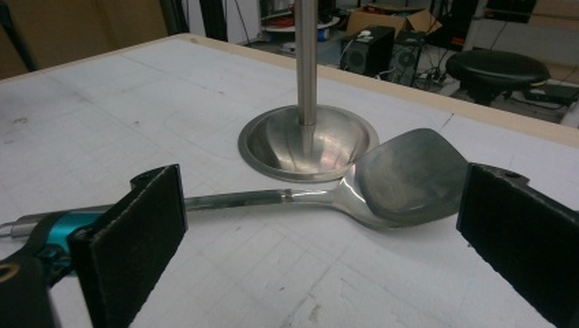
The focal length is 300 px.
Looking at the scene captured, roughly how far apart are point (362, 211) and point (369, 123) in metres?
0.14

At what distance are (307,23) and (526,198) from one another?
0.22m

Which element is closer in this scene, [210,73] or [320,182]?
[320,182]

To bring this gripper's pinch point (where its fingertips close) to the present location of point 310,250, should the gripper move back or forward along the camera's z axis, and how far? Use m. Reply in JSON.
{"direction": "forward", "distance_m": 0.094}

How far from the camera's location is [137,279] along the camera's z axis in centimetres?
6.4

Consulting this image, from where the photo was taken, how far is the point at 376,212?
22.0 centimetres

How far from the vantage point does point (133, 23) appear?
1.78 meters

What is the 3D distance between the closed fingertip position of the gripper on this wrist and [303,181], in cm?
14.9

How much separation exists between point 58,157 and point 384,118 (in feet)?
1.17

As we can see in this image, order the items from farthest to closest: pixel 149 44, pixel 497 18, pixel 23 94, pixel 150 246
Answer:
pixel 497 18 > pixel 149 44 > pixel 23 94 > pixel 150 246

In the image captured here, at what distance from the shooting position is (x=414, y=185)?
21.8 centimetres

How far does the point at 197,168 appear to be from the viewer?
11.16 inches

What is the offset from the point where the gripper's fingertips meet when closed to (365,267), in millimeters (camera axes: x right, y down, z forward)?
(41, 61, 82)

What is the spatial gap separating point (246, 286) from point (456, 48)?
2.87 m

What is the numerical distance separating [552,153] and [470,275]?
0.603 ft

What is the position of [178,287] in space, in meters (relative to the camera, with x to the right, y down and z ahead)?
(-0.070, 0.079, 0.187)

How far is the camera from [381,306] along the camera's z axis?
6.81 inches

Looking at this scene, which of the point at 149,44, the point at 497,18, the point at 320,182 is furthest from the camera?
the point at 497,18

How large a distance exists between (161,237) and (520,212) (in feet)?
0.29

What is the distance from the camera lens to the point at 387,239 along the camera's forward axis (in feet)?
0.69

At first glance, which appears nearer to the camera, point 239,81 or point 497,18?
point 239,81

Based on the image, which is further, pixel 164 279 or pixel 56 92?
pixel 56 92

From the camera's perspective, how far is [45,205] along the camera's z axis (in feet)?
0.83

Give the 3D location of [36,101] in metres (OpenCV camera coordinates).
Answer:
(-0.362, -0.088, 0.421)

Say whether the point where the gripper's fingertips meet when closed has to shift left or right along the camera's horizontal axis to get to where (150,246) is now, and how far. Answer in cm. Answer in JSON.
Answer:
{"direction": "left", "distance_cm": 4.1}

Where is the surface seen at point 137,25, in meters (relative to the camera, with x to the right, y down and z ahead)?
(-0.927, -0.843, 1.797)

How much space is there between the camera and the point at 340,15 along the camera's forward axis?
9.626ft
